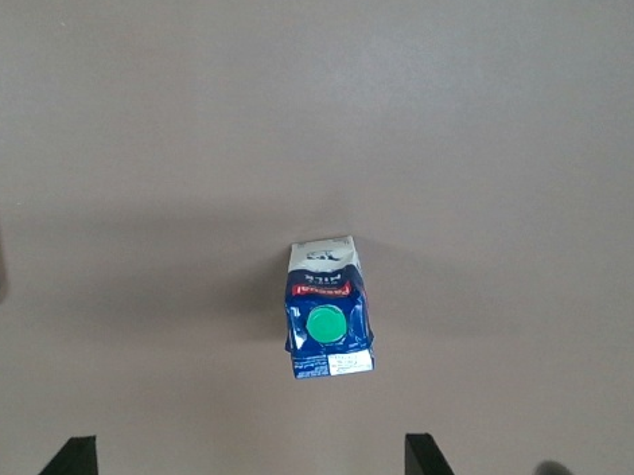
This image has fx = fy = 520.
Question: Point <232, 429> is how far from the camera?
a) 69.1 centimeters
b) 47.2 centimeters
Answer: a

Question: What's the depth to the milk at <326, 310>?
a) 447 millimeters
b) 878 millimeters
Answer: a

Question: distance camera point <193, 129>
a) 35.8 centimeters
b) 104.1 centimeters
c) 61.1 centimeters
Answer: c

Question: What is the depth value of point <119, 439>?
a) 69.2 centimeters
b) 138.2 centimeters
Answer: a

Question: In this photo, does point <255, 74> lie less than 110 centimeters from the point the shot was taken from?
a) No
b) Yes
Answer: b

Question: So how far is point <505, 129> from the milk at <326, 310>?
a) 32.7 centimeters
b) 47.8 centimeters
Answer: a

